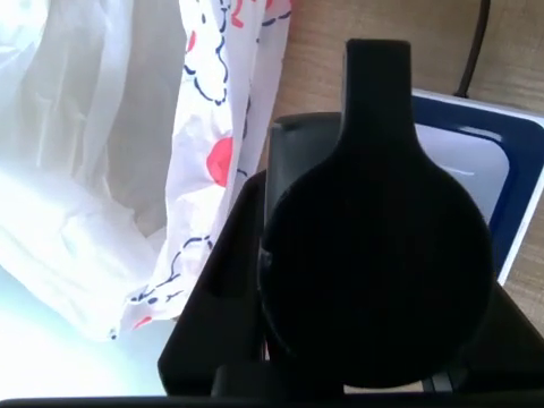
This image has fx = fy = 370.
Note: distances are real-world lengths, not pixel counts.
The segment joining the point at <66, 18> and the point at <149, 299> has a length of 22.5 centimeters.
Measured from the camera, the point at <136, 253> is 28.8 centimeters away.
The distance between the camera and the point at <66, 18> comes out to 28.5 centimeters.
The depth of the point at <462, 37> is 20.5 centimeters.
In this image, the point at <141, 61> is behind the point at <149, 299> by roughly 9.4 centimeters.
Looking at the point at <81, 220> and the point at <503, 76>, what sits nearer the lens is the point at <503, 76>.
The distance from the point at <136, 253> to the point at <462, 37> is 26.4 centimeters.
